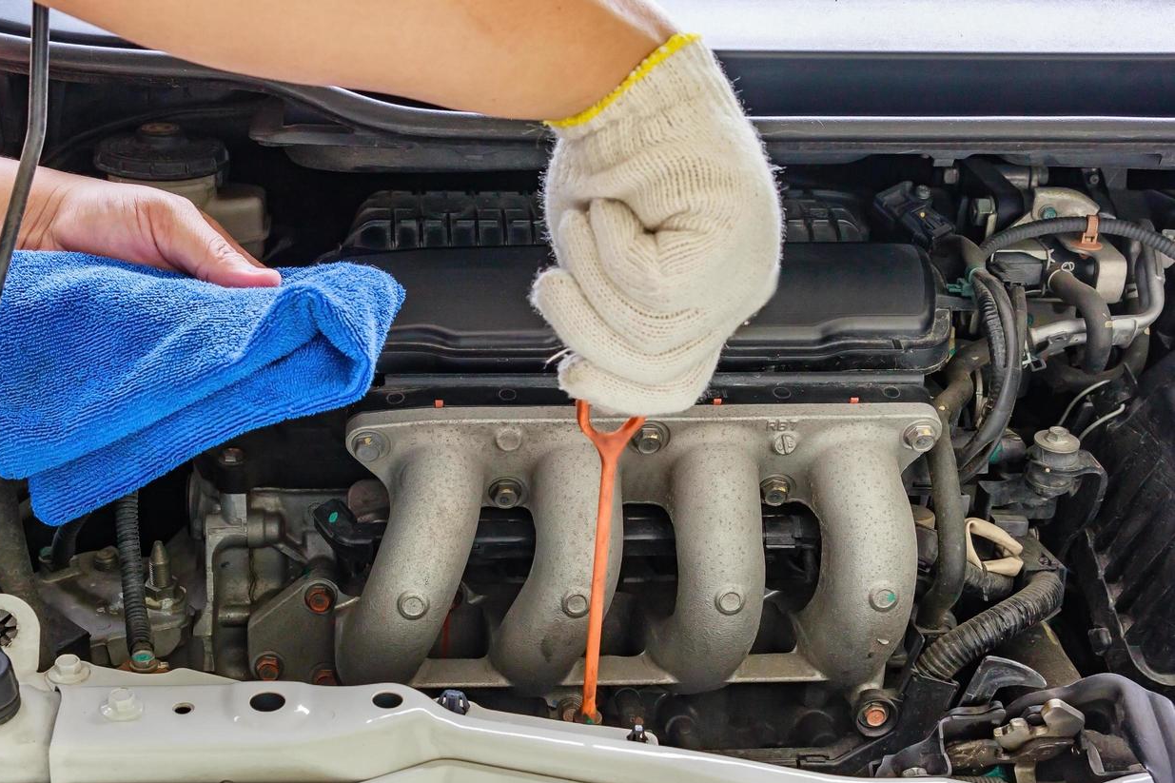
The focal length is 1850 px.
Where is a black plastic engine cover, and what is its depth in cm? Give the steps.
Location: (779, 336)
Edge pixels: (401, 310), (948, 315)
Apparent size = √((948 - 401)² + (315 - 310)²) = 547 px
Actual size ≈ 37.1 cm
Depth = focal length · actual size / apparent size = 1850 · 37.1 / 547 = 125.5 cm
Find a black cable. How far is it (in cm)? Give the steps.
Location: (1005, 376)
Edge pixels: (979, 471), (1005, 289)
Apparent size = √((1005 - 979)² + (471 - 289)²) = 184 px
Actual size ≈ 12.9 cm
Depth = focal length · actual size / apparent size = 1850 · 12.9 / 184 = 129.7 cm
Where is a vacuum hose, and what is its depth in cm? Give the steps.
Location: (946, 538)
Edge pixels: (943, 628), (949, 438)
Apparent size = √((949 - 943)² + (628 - 438)²) = 190 px
Actual size ≈ 13.5 cm
Depth = focal length · actual size / apparent size = 1850 · 13.5 / 190 = 131.4 cm
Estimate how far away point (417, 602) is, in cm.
123.5
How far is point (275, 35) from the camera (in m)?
0.93
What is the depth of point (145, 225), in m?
1.20
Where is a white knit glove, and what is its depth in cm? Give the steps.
Location: (657, 232)
Edge pixels: (630, 411), (689, 36)
Apparent size = √((689 - 630)² + (411 - 36)²) = 380 px
Actual size ≈ 20.5 cm
Depth = focal length · actual size / apparent size = 1850 · 20.5 / 380 = 99.8 cm
